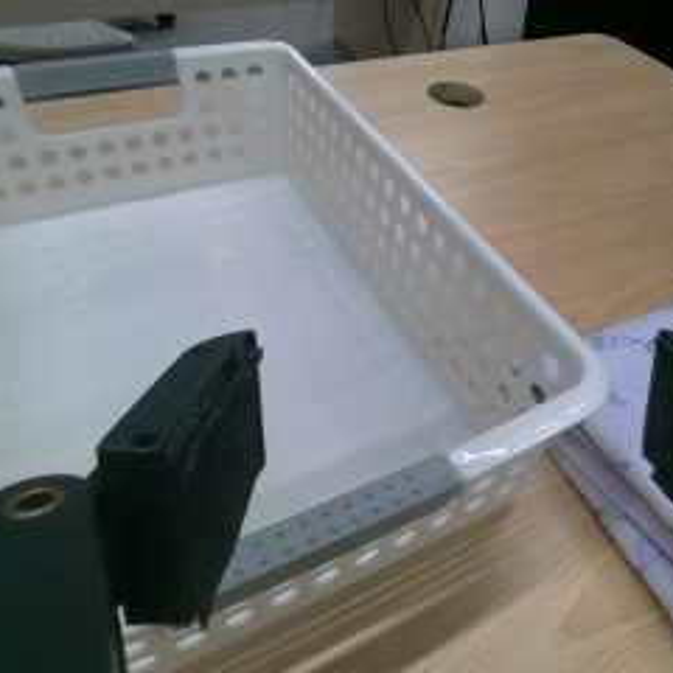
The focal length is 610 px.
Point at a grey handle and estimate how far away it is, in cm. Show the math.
Pixel: (65, 77)
Edge pixels: (22, 83), (175, 67)
Apparent span = √((175 − 22)² + (83 − 67)²) = 154 px
True span ≈ 7.6 cm
Distance from the camera = focal length × true span / apparent span = 610 × 7.6 / 154 = 30.1 cm
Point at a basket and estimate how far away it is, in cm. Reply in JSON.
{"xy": [49, 256], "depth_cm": 32.4}
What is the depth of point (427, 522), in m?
0.212
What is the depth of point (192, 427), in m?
0.072
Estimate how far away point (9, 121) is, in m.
0.308
